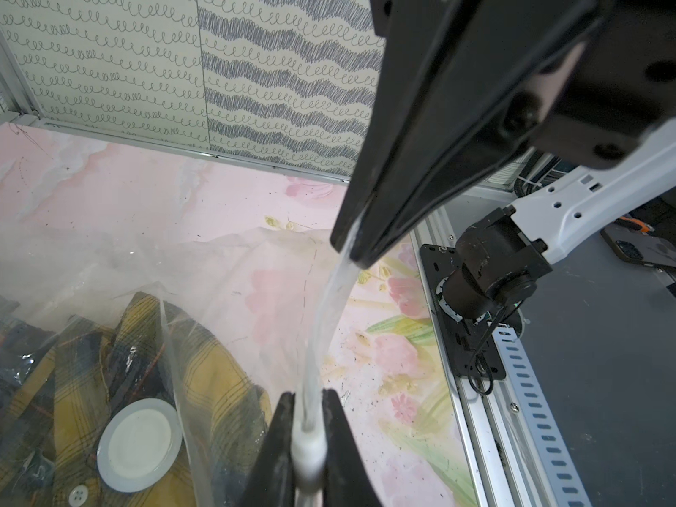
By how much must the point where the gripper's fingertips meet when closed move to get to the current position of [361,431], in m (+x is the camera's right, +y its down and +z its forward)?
(0.033, 0.128, 0.214)

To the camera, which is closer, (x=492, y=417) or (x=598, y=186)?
(x=598, y=186)

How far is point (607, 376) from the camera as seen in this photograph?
1.452ft

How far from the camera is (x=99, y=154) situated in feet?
1.399

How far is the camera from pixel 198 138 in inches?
21.75

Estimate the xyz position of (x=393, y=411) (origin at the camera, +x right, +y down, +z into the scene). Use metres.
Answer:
(0.059, 0.166, 0.332)

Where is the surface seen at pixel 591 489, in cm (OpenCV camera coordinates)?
(27.0, 23.9, 34.4)

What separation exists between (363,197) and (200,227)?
0.387 meters

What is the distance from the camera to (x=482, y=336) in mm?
384

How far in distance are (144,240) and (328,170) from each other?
390 mm

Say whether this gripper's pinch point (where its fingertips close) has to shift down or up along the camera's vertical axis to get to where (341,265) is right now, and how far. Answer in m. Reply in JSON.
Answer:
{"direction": "up", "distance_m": 0.045}

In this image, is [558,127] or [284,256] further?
[284,256]

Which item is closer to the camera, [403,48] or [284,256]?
[403,48]

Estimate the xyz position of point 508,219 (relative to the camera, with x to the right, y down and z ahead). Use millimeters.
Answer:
(184, -35, 332)

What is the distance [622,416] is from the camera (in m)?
0.409

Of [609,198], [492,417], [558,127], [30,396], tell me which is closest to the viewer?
[558,127]

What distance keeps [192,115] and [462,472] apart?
65.2 cm

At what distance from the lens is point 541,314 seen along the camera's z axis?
481mm

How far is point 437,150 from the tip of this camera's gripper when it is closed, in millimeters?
82

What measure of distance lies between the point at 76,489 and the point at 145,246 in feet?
0.818

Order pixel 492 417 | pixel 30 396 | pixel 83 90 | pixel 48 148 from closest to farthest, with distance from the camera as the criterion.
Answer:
pixel 30 396, pixel 492 417, pixel 48 148, pixel 83 90

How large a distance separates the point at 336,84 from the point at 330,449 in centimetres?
53.2

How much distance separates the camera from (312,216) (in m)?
0.476

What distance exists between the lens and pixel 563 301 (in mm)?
511

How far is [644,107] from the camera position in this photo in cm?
8.6

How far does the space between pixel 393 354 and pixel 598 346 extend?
0.332 meters

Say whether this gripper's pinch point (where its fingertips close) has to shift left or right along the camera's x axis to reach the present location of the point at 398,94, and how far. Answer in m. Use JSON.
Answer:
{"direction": "right", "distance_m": 0.024}
